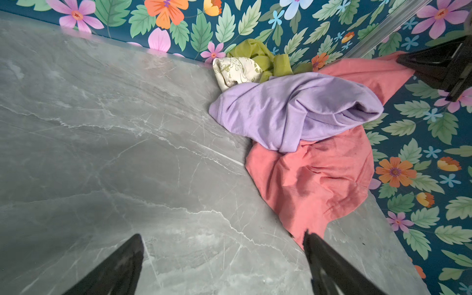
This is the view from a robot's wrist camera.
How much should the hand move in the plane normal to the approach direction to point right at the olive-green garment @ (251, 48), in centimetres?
Aligning the claw with the olive-green garment @ (251, 48) in the gripper's frame takes 6.4 centimetres right and 11.2 centimetres up.
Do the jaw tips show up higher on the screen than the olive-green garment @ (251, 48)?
No.
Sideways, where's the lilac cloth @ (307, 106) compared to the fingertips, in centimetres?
Roughly 14.9 centimetres right for the lilac cloth @ (307, 106).
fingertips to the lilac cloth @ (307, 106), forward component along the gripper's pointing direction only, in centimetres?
23.5 centimetres forward.
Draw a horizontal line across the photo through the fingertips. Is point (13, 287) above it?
No.
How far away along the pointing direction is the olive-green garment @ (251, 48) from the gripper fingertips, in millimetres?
Still 387 millimetres.
